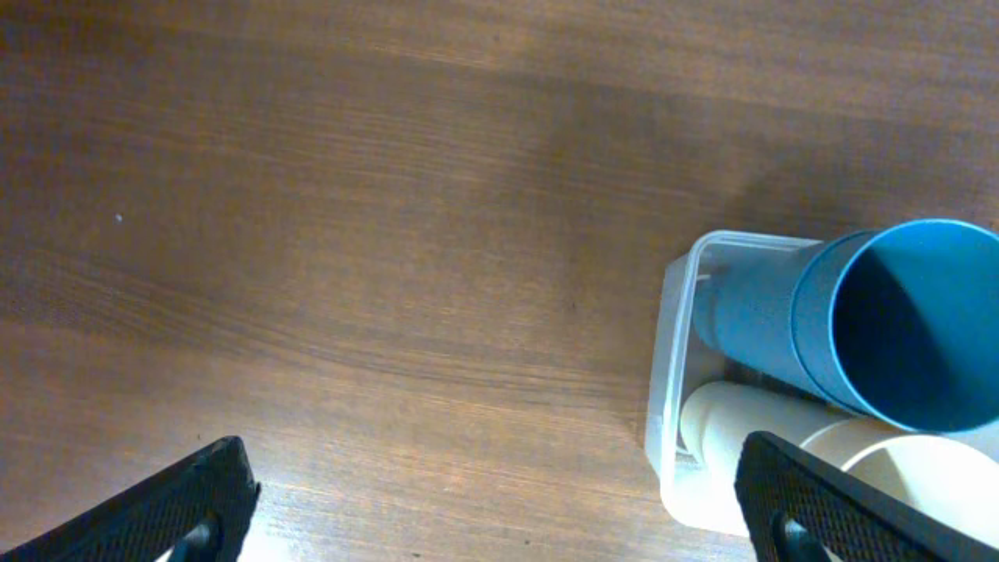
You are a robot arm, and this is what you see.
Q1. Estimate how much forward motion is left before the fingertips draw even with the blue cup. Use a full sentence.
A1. Moving straight along its axis, the tool tip reaches the level of the blue cup after 0.189 metres.

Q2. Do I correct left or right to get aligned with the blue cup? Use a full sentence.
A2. With respect to the fingers, the blue cup is located on the right.

